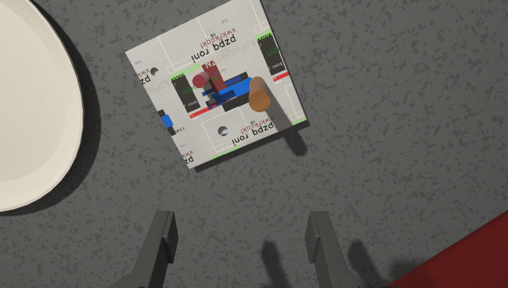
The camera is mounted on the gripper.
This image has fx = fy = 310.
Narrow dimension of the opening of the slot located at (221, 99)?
0.3 in.
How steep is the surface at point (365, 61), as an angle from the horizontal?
0 deg.
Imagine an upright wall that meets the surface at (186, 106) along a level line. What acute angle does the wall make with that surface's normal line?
0 deg.
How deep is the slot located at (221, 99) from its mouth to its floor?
0.3 in.
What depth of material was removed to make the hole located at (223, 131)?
0.3 in.
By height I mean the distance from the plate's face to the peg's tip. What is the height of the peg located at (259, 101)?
2.7 in.
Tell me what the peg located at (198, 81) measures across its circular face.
0.4 in.
